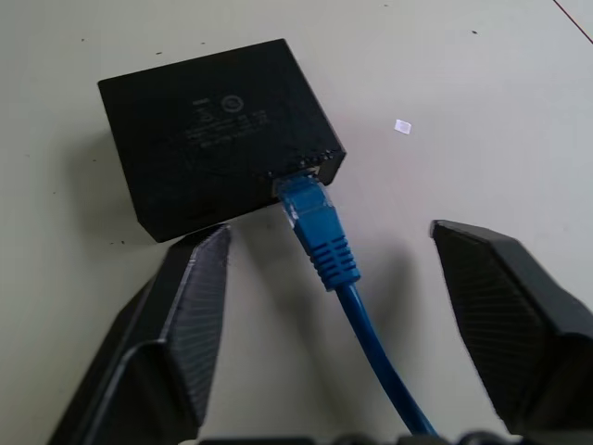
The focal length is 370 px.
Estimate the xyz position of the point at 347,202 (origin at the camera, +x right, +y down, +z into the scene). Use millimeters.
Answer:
(18, -7, 116)

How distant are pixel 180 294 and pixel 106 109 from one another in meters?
0.062

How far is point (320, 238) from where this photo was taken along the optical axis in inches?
3.57

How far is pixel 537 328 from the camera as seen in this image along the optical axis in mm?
61

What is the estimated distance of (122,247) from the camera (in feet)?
0.341

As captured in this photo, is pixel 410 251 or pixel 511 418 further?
pixel 410 251

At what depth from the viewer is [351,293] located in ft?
0.291

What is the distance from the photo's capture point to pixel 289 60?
111 mm

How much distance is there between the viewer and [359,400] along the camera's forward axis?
0.309 feet

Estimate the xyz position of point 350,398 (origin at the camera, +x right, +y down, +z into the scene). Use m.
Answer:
(0.015, 0.045, 0.094)

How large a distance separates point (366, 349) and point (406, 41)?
0.122 metres

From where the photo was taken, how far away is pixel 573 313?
6.0cm

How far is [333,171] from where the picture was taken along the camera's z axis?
106mm

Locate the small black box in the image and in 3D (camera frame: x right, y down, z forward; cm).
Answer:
[208,129], at (-2.2, -2.5, 9.9)

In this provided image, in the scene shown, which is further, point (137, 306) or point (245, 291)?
point (245, 291)

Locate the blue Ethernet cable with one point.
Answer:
(320, 226)

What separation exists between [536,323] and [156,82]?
10.6 centimetres

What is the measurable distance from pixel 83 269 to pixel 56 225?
0.053 ft
